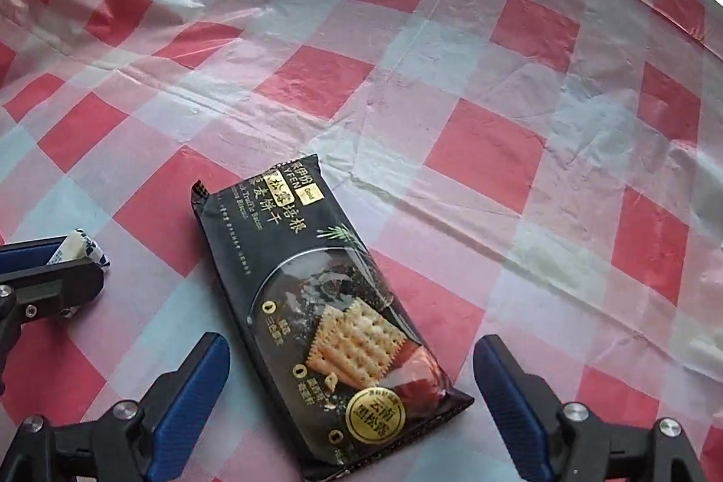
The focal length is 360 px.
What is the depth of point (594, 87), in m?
0.18
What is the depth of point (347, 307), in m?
0.12
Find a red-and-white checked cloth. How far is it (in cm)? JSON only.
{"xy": [568, 159], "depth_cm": 17.5}
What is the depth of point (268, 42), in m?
0.23
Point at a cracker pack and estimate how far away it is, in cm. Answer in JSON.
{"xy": [351, 377], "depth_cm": 11.0}
